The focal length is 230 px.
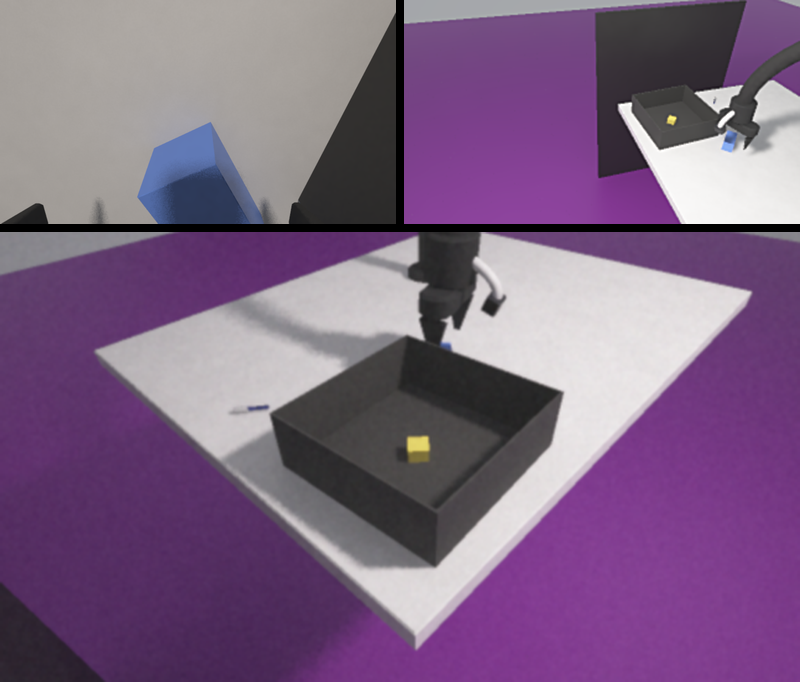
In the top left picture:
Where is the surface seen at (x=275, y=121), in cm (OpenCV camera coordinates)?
(3.9, 0.5, 11.6)

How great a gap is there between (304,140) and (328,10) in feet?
0.205

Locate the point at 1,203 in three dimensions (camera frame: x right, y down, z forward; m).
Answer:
(-0.117, 0.054, 0.137)

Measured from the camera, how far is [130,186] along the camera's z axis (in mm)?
132

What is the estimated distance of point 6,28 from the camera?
0.100 m

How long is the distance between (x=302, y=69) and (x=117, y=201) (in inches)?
4.89

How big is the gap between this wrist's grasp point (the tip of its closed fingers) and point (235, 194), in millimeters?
27

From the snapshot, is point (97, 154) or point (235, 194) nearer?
point (235, 194)

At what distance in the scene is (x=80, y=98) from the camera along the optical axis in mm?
112

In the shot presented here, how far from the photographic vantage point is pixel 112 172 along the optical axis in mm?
128

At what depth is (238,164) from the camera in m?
0.126

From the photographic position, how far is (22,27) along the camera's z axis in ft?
0.328

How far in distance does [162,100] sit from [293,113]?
6.5cm

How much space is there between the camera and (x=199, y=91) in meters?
0.111

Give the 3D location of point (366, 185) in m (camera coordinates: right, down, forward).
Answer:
(0.068, 0.029, 0.093)

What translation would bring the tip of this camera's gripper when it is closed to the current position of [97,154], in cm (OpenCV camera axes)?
(-4.3, -1.5, 3.8)

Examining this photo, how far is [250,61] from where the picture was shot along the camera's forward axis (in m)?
0.105

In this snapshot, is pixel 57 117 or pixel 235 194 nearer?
pixel 235 194

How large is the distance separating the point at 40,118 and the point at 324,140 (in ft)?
0.481

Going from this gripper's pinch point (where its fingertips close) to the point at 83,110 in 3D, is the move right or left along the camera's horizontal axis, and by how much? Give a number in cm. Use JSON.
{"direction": "left", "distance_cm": 4.6}

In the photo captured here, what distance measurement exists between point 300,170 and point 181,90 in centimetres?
8.0

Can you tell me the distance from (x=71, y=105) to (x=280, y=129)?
106mm

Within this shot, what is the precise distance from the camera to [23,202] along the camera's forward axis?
137 mm
